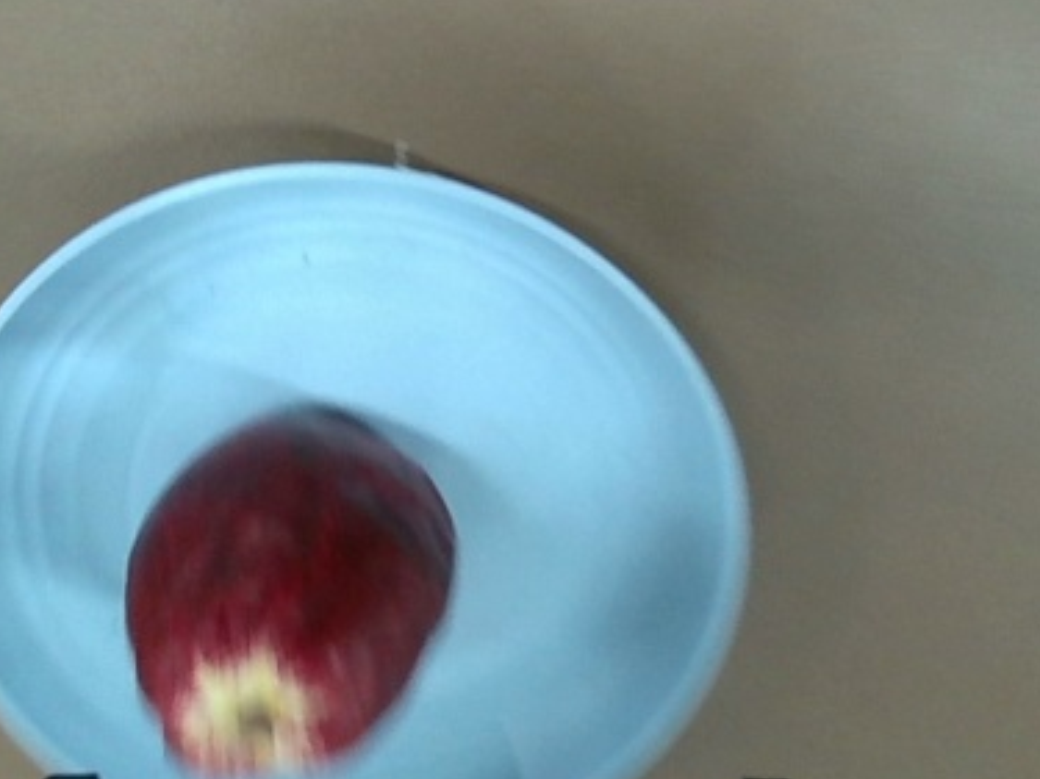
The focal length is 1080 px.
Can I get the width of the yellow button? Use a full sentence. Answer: I can't tell, because I don't see any yellow button.
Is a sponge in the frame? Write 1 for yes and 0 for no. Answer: 0
